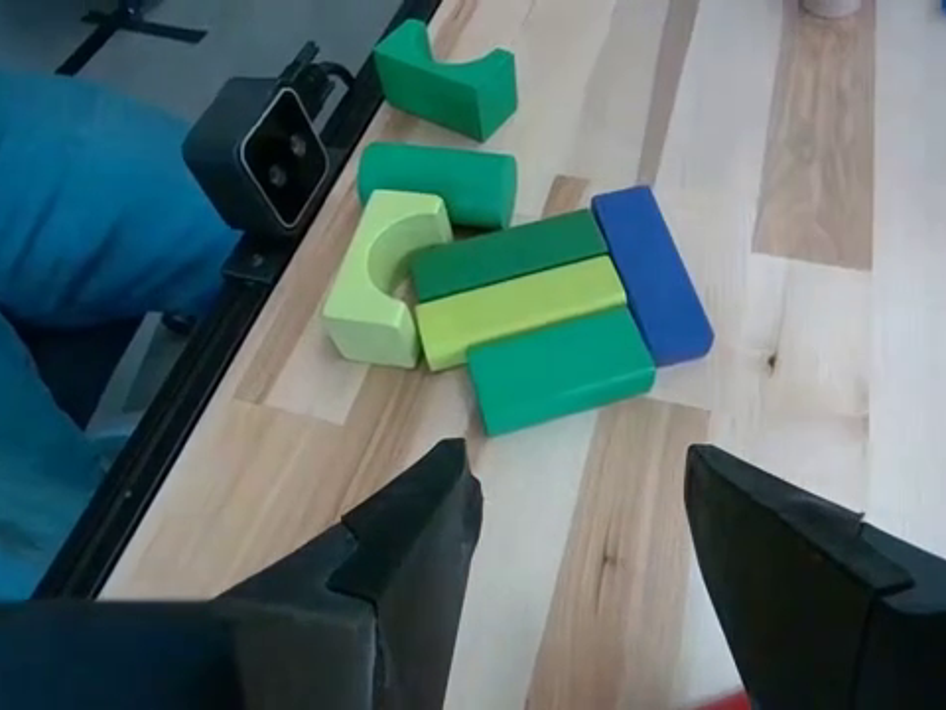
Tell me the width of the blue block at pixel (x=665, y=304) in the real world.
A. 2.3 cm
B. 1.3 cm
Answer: A.
